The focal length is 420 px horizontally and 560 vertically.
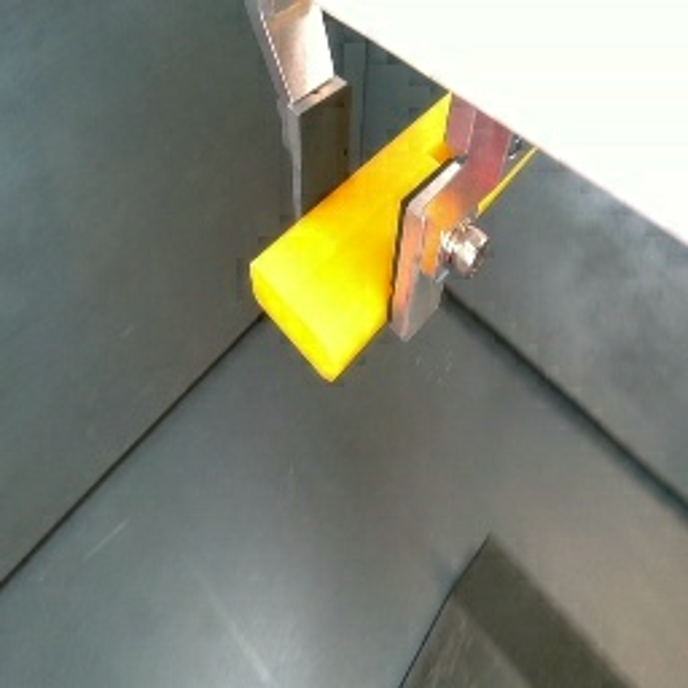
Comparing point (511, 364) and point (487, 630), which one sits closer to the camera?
point (487, 630)

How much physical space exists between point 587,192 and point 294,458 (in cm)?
25.8

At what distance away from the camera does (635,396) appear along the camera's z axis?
29.8 centimetres

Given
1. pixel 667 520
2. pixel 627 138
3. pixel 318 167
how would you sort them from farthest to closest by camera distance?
pixel 667 520 → pixel 318 167 → pixel 627 138

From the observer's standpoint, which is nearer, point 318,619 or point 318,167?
point 318,167

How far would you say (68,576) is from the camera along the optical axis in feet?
0.872

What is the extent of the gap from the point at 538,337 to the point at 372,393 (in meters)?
0.134

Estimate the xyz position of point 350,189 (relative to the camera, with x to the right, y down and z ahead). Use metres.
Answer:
(0.006, -0.045, 0.159)

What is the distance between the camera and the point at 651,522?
0.956ft

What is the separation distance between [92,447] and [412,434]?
22.2 cm

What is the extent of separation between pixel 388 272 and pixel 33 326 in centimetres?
23.1

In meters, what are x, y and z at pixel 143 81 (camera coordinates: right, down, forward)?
(-0.126, -0.130, 0.274)

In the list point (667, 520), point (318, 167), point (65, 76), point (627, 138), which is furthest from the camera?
point (667, 520)

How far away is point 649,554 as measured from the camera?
28.3cm

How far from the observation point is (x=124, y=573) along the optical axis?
0.268 meters

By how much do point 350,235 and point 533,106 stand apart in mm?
86

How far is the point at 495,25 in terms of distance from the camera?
68 mm

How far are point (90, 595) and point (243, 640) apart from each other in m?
0.100

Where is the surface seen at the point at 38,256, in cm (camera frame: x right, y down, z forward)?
(-18.0, -4.1, 25.2)

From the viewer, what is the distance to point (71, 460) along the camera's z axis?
27.3 centimetres

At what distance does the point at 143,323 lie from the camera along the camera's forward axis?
0.290 metres

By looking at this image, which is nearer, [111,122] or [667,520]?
[111,122]

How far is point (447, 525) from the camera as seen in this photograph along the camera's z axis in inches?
11.27
